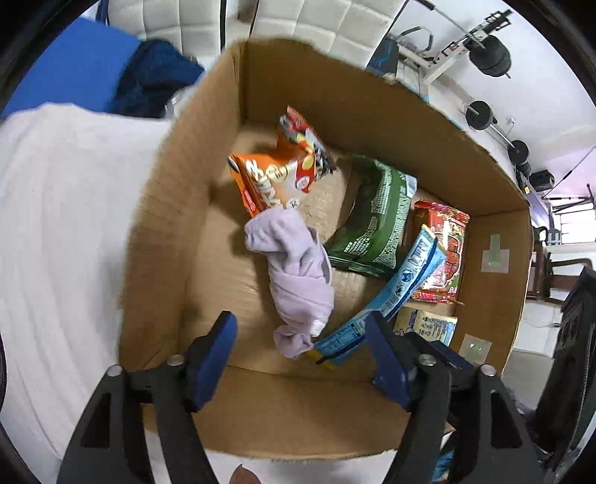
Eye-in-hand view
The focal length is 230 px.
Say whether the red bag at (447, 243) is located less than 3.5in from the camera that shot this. No.
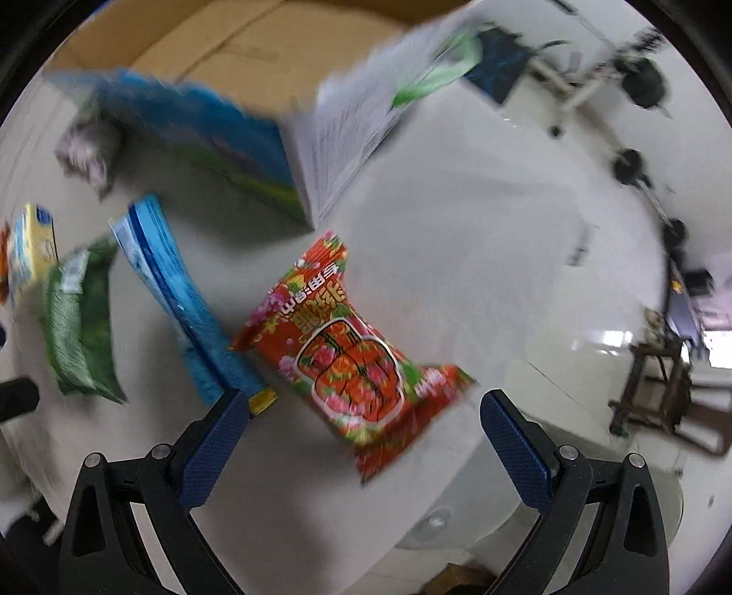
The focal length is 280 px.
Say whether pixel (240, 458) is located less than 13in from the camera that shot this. Yes.
